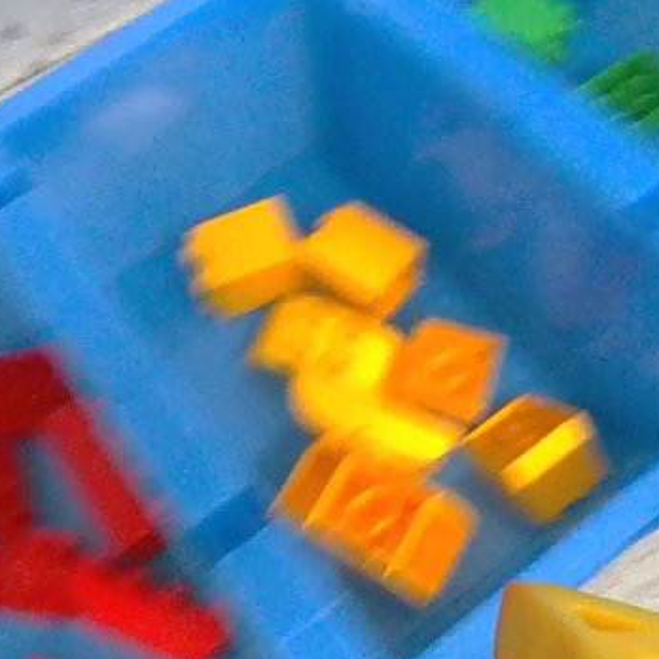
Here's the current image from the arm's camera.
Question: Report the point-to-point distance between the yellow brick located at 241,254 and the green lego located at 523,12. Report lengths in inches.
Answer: 7.0

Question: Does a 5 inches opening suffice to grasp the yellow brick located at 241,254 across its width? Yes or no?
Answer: Yes.

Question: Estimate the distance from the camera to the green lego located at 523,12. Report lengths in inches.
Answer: 13.5

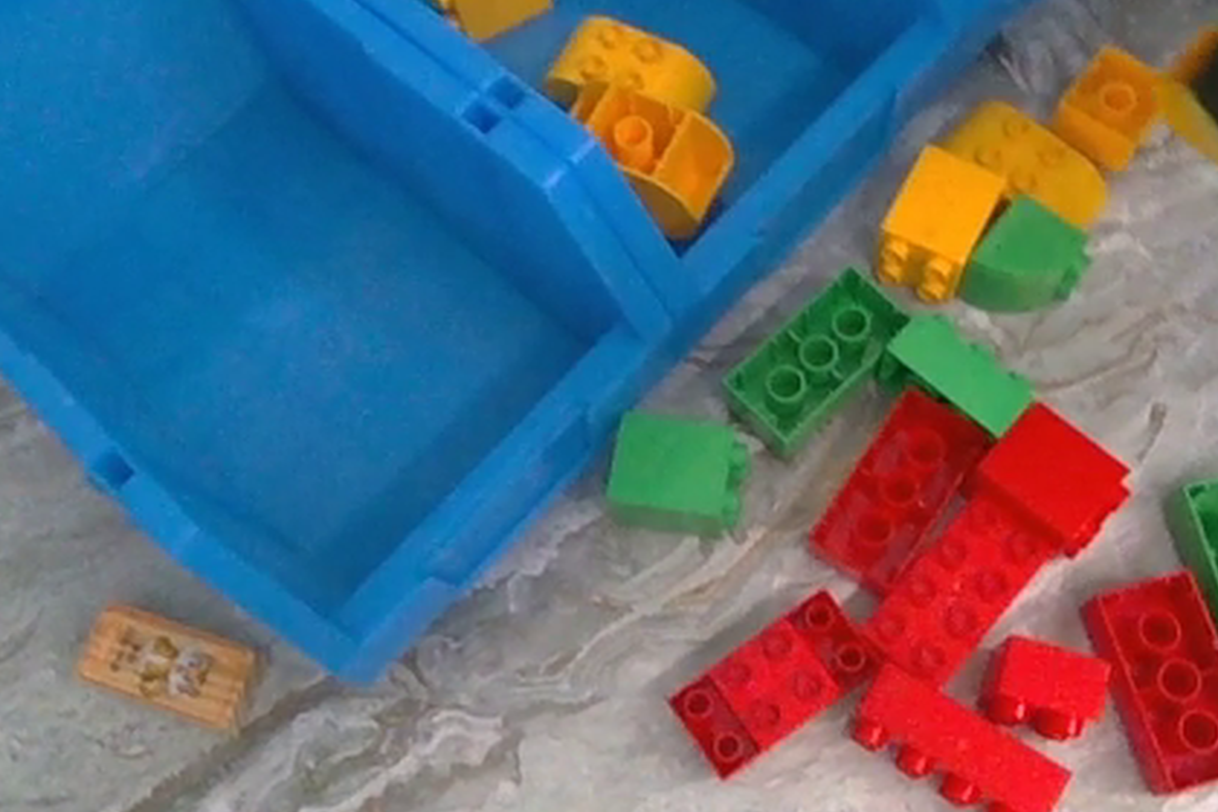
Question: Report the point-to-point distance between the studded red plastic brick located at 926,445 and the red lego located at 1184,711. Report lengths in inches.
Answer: 4.5

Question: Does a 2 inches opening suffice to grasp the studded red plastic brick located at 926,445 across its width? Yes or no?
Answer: Yes.

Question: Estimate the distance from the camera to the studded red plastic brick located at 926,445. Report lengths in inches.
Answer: 15.1

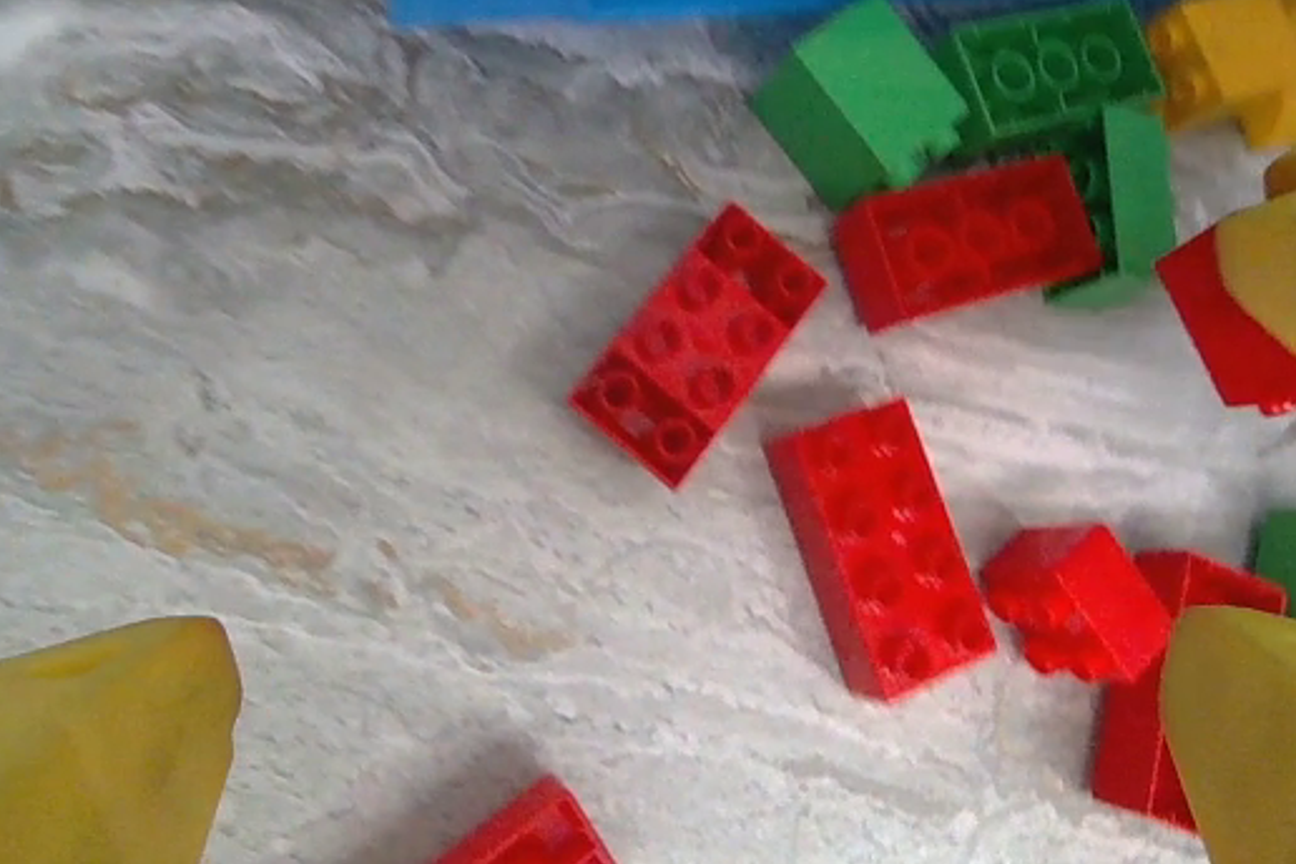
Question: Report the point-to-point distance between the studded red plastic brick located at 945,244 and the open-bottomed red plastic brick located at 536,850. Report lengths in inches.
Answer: 6.5

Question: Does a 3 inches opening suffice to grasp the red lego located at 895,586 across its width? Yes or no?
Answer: Yes.

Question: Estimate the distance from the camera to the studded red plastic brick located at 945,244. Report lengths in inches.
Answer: 9.9

